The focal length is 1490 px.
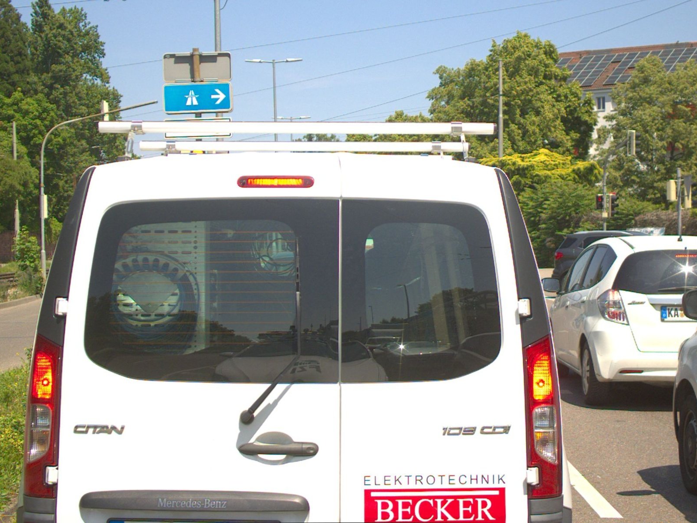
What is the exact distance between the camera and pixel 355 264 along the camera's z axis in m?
4.38

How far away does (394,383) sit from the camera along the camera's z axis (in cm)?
444

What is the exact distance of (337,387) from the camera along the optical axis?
4.40 metres

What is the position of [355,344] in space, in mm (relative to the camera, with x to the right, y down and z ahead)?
(21, 240, 4351)

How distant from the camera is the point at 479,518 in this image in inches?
174

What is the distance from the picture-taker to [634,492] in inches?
355

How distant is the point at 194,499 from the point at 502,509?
36.0 inches

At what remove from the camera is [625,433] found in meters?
11.7

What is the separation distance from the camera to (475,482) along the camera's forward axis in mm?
4398

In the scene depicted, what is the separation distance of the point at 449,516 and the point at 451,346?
63 centimetres

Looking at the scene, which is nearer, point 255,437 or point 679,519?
point 255,437

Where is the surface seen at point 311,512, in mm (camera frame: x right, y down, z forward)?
(-109, 731, 4381)

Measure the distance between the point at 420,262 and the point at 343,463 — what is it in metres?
0.86

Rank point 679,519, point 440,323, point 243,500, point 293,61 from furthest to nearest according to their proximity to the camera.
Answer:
point 293,61
point 679,519
point 440,323
point 243,500

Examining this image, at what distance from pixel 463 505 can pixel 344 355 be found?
0.56 meters

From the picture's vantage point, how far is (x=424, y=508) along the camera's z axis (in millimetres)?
4395

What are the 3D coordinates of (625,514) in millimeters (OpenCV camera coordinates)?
(1534, 1387, 8250)

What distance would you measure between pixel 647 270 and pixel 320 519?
1010 cm

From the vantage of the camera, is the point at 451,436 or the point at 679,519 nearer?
the point at 451,436

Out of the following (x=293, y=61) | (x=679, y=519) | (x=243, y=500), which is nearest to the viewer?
(x=243, y=500)

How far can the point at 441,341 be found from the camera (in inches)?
191

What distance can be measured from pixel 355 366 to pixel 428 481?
40 cm
